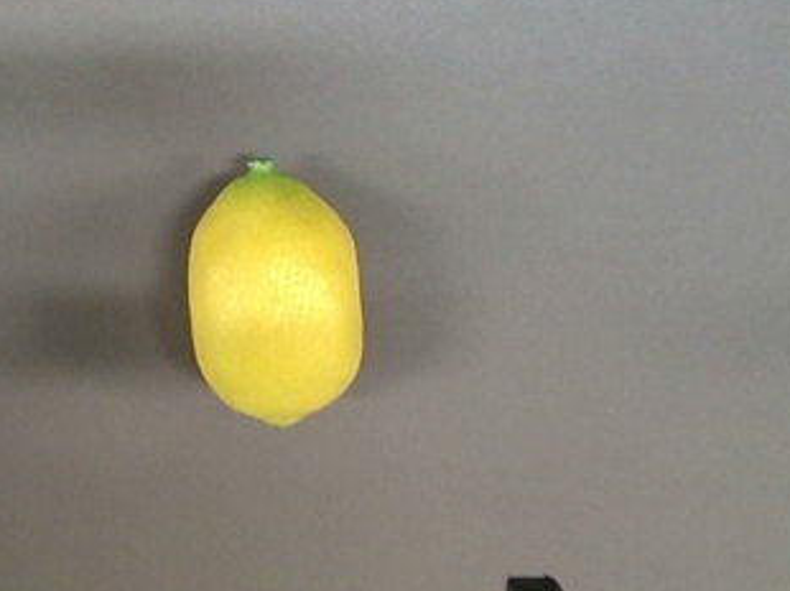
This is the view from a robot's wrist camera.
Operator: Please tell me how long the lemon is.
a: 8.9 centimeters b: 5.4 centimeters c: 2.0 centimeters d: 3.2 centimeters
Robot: a
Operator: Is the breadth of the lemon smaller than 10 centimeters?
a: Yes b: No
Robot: a
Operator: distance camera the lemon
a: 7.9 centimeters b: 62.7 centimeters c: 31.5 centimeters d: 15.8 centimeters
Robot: c
